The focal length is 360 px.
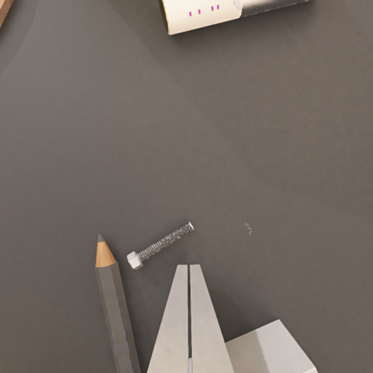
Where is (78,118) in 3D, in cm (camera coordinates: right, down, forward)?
(-3.3, -2.1, 11.2)

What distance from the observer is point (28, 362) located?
0.114 metres

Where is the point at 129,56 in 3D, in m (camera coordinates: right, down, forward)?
(-0.017, -0.040, 0.111)

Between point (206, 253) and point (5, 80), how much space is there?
81 mm

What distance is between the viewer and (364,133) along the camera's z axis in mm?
117

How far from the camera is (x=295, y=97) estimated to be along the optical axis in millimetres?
115

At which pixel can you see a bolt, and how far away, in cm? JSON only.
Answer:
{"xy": [156, 247], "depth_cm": 11.2}

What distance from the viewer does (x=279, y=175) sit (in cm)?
11.6

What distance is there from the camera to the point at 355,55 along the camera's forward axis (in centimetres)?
11.6

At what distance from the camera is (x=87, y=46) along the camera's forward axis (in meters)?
0.111

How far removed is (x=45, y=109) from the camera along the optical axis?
0.111 meters

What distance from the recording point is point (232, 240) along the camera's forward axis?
11.6 centimetres

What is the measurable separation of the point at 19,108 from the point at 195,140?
0.176 ft

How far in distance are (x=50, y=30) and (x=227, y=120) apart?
0.060 m
